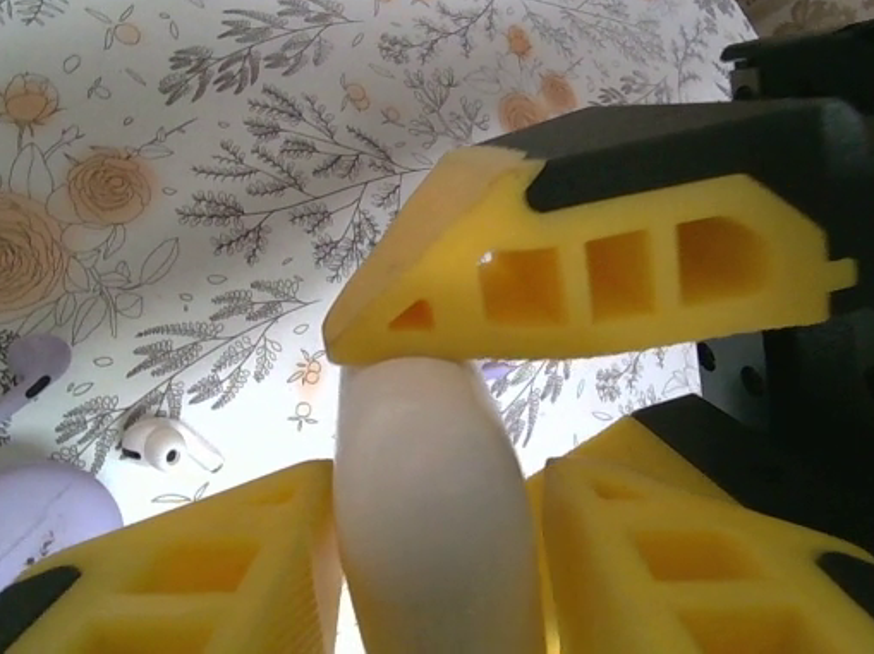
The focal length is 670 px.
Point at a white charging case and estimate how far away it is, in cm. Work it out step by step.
Location: (433, 517)
Edges: (336, 515), (528, 502)
Apparent span = √((528 - 336)² + (515 - 502)²) = 192 px
Physical span ≈ 1.9 cm
Depth = focal length · physical span / apparent span = 670 · 1.9 / 192 = 6.6 cm
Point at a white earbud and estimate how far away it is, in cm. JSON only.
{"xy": [163, 443], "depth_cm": 20.1}
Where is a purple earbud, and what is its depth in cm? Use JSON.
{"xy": [26, 376], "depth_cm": 19.2}
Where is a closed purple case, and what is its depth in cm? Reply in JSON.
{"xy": [0, 543], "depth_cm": 16.9}
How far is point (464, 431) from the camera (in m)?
0.069
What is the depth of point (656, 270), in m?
0.080
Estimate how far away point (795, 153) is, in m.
0.075
